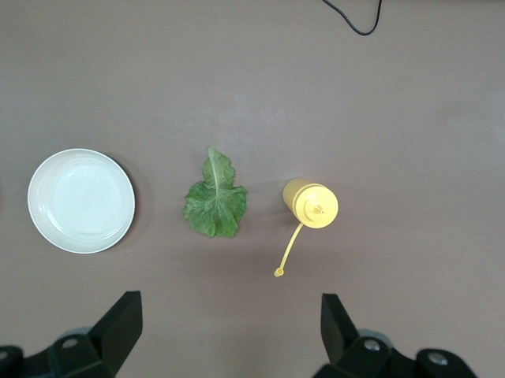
- To pick up the green lettuce leaf, how wide is it across?
- roughly 0.110 m
- distance from camera to the yellow squeeze bottle?
- roughly 0.421 m
- Next, the distance between the yellow squeeze bottle seen at [313, 205] and the cream-white plate seen at [81, 201].
- roughly 0.445 m
